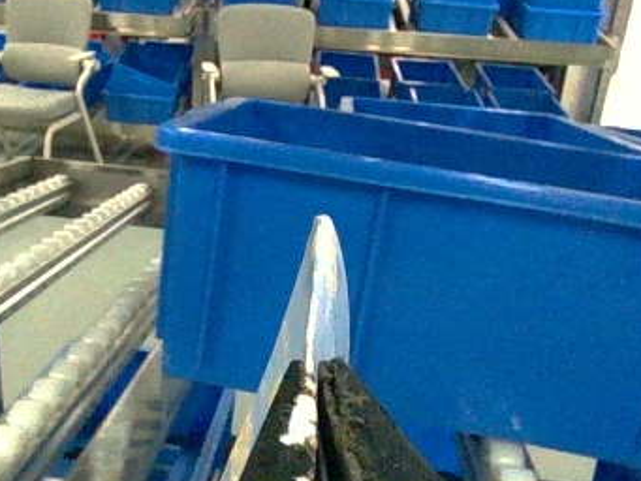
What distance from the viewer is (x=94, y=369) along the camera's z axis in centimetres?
60.0

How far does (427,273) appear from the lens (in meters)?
0.495

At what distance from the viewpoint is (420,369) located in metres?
0.517

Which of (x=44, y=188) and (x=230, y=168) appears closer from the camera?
(x=230, y=168)

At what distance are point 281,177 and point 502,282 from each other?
0.511 feet

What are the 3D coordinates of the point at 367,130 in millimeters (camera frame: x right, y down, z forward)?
(50, -121, 837)

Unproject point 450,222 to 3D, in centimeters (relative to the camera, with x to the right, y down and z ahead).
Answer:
(8.0, -1.1, 48.5)

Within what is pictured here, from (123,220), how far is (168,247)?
66.2cm

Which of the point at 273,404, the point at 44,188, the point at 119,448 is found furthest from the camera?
the point at 44,188

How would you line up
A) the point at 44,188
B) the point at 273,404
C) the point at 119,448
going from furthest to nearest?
the point at 44,188 > the point at 119,448 > the point at 273,404

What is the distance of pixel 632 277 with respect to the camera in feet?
1.609

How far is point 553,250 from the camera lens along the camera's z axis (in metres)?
0.487

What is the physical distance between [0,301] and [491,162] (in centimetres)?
53.9

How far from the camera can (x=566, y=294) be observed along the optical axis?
0.496m

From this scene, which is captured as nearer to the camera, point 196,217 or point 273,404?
point 273,404

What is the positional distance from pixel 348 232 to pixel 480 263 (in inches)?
3.36

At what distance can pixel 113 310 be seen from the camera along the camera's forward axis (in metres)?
0.714

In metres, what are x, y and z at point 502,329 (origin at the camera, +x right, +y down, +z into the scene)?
(0.116, 0.058, 0.505)

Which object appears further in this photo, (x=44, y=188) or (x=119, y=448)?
(x=44, y=188)

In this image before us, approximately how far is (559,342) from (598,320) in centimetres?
2.8

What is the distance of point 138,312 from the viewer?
0.721m

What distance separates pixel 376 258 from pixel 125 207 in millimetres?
732

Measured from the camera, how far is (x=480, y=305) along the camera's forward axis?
0.501 m
